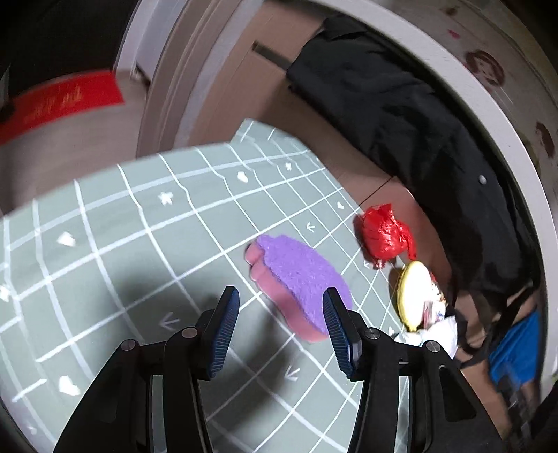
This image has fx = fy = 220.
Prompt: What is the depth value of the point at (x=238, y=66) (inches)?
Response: Looks like 15.9 in.

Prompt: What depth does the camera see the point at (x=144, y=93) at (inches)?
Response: Roughly 37.4 in.

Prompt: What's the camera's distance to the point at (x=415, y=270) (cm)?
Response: 29.1 cm from the camera.

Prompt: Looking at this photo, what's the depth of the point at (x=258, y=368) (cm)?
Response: 13.9 cm or so.

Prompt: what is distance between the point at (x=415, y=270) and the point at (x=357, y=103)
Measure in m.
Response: Around 0.283 m.

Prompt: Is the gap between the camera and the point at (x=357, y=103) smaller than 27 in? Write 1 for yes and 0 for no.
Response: 1

